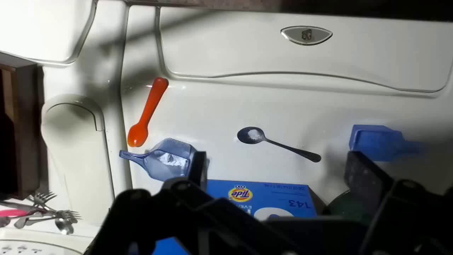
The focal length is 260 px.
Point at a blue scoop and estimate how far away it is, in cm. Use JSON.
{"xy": [167, 161], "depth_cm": 51.7}
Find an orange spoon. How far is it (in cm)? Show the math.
Pixel: (147, 113)
Opposite edges: (132, 147), (161, 77)
Size in the image = √((161 − 132)² + (147 − 77)²) = 76 px
Actual size ≈ 15.8 cm
Distance = focal length × actual size ÷ size in the image = 260 × 15.8 ÷ 76 = 54.1 cm
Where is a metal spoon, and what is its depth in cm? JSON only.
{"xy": [252, 135], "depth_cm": 51.6}
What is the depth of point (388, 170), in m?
0.520
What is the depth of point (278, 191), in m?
0.522
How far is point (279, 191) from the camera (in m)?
0.524
